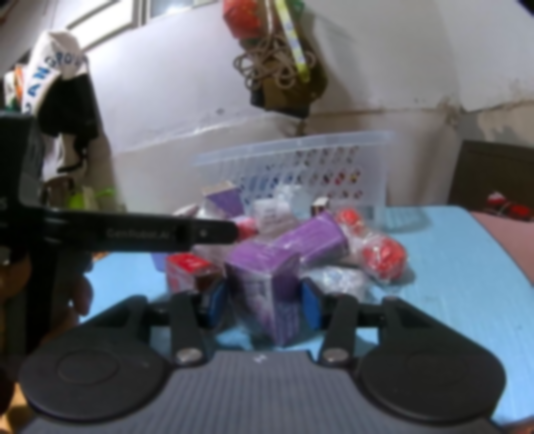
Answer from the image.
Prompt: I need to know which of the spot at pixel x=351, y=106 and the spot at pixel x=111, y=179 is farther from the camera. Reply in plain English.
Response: Out of the spot at pixel x=351, y=106 and the spot at pixel x=111, y=179, the one further from the camera is the spot at pixel x=111, y=179.

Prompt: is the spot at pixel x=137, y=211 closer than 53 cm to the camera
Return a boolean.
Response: False

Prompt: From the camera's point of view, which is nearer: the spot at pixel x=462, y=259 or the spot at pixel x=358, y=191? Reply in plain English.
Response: The nearer to the camera, of the spot at pixel x=462, y=259 and the spot at pixel x=358, y=191, is the spot at pixel x=462, y=259.

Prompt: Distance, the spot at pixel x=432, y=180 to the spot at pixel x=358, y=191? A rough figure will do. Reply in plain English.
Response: The vector from the spot at pixel x=432, y=180 to the spot at pixel x=358, y=191 has a length of 103 cm.

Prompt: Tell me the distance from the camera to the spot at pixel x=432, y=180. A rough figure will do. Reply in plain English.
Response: Relative to the camera, the spot at pixel x=432, y=180 sits at a depth of 100 cm.

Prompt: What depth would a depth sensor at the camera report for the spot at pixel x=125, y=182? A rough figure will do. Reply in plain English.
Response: From the viewpoint of this photo, the spot at pixel x=125, y=182 is 112 cm away.

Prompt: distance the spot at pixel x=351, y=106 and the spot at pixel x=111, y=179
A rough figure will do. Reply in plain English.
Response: The spot at pixel x=351, y=106 and the spot at pixel x=111, y=179 are 122 cm apart.

